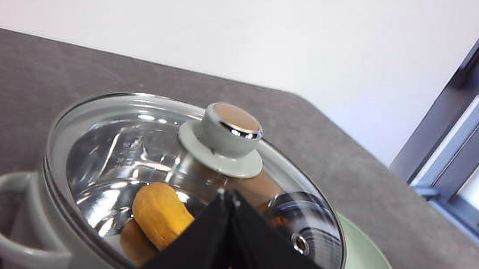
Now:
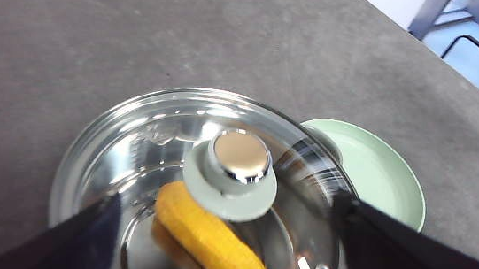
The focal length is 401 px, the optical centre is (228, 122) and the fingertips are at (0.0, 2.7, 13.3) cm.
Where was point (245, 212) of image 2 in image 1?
[232, 170]
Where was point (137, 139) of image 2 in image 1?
[130, 142]
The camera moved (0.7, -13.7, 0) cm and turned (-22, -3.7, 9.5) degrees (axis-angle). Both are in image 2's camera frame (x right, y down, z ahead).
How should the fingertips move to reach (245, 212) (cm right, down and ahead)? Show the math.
In image 1: (232, 170)
Lens distortion: small
With the camera's turn undone = (232, 170) rotated by (22, 3.7, -9.5) degrees = (254, 10)
Disparity in y = 10 - 212 = -202 px
Pixels from centre = 10 - 122 = -112 px
Depth = (focal length × move down - pixels from centre × move ahead) / disparity = (401 × (-13.7) - (-112) × 0) / (-202) = (-5493.7 - 0) / (-202) = -5493.7 / (-202) = 27.2 cm
Right of the camera = (x - centre x) × depth / focal length = (245 - 228) × 27.2 / 401 = 1.2 cm
Down from the camera = (y - centre y) × depth / focal length = (212 - 122) × 27.2 / 401 = 6.1 cm
From the fingertips = (right, down, depth) - fingertips = (1.2, 6.1, 27.2) - (0.0, 2.7, 13.3) = (1.2, 3.4, 13.9) cm
Between the fingers? no
